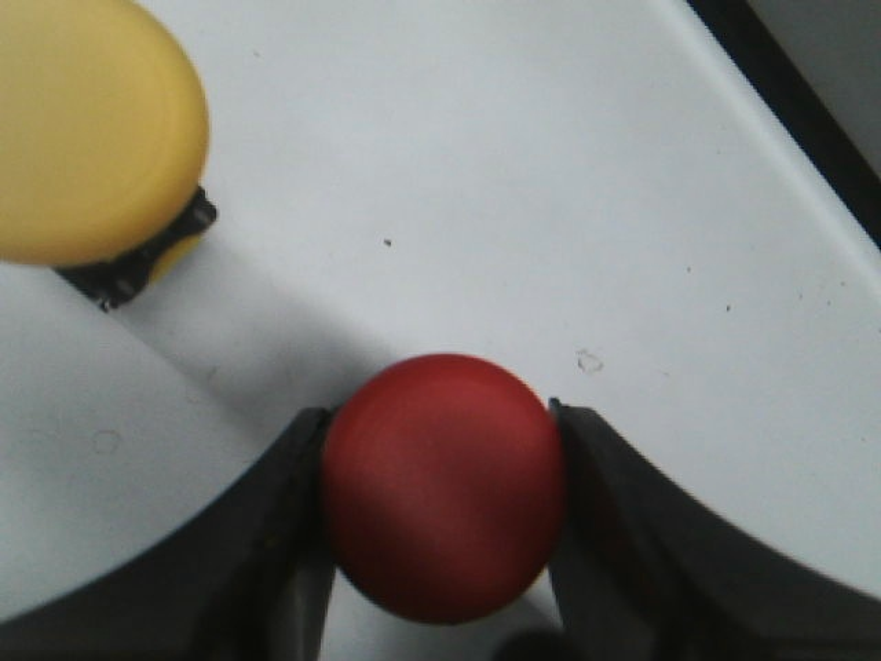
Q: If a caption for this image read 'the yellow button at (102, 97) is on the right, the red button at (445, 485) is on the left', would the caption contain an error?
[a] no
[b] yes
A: b
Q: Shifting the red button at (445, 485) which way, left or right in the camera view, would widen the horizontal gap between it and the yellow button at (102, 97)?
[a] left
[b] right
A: b
